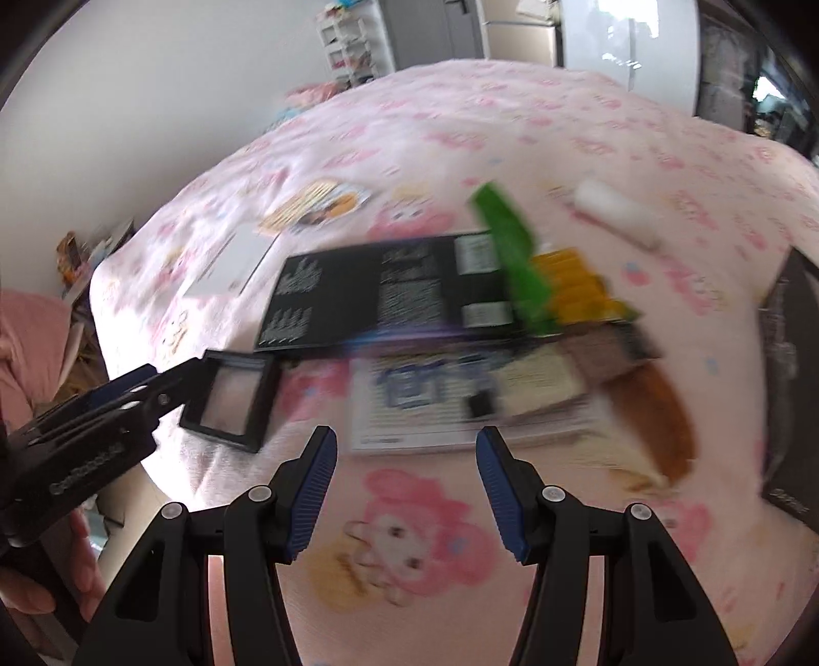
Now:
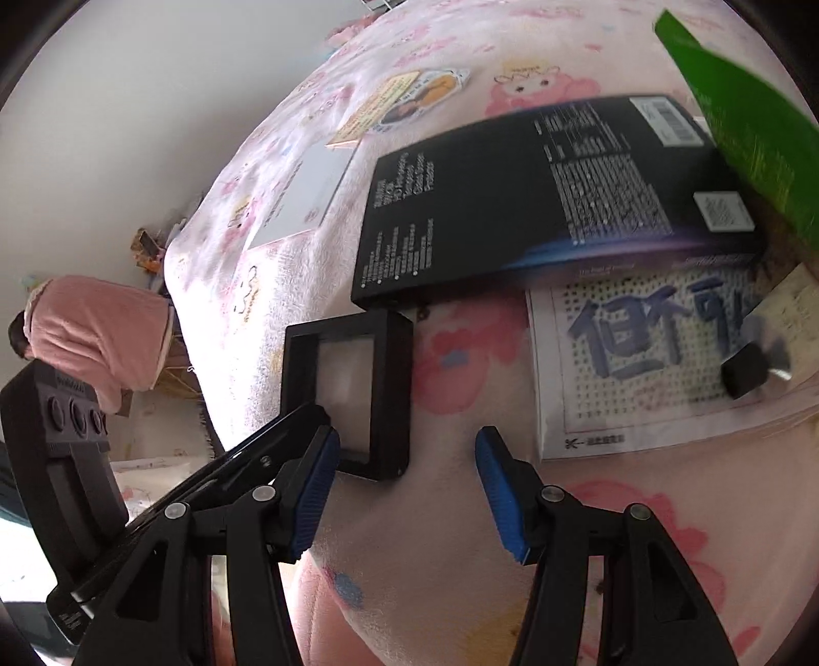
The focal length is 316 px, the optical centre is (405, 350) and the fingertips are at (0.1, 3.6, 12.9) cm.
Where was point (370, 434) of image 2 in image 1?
[245, 425]
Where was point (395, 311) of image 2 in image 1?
[278, 360]
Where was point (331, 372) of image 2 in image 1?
[225, 386]
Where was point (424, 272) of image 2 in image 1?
[297, 340]
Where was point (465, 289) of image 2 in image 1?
[322, 353]
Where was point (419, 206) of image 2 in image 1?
[305, 298]
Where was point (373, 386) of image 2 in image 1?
[254, 399]
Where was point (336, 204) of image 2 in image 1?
[252, 282]
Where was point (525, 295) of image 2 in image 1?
[356, 360]
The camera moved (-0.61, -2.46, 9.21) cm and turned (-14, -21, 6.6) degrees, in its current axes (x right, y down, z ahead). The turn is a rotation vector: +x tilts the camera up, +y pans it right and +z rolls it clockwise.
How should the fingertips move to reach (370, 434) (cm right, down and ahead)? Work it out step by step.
Same point in image 1: (245, 425)
Lens distortion: too large to triangulate
Depth by eye ≈ 11.9 cm
Right of the camera = (x − centre x) × depth / focal length = (370 − 405) × 11.9 / 316 = -1.3 cm
Down from the camera = (y − centre y) × depth / focal length = (434 − 350) × 11.9 / 316 = 3.2 cm
Offset = (right, down, depth) − fingertips = (-1.3, 3.2, 11.9) − (0.1, 3.6, 12.9) = (-1.4, -0.4, -1.0) cm
Would the fingertips close on that exact spot? yes
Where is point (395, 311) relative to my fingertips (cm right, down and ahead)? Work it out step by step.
Same point in image 1: (278, 360)
Lens distortion: too large to triangulate
Depth by eye ≈ 14.3 cm
Right of the camera = (x − centre x) × depth / focal length = (395 − 405) × 14.3 / 316 = -0.5 cm
Down from the camera = (y − centre y) × depth / focal length = (311 − 350) × 14.3 / 316 = -1.8 cm
Offset = (right, down, depth) − fingertips = (-0.5, -1.8, 14.3) − (0.1, 3.6, 12.9) = (-0.6, -5.4, 1.4) cm
Would the fingertips close on that exact spot? no
